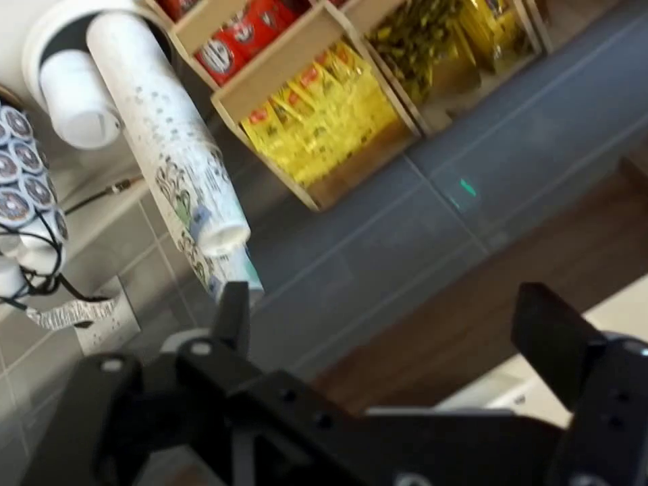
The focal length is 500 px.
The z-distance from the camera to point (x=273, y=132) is 0.548 m.
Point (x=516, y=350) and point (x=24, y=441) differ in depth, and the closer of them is point (x=516, y=350).
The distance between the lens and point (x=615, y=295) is 0.281 m.
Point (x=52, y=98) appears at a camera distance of 0.639 m.
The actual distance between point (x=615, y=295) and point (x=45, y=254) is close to 0.618 m.
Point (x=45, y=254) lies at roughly 0.617 m from the camera.
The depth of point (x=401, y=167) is 0.691 m.
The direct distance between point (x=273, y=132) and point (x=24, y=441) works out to 0.714 m.
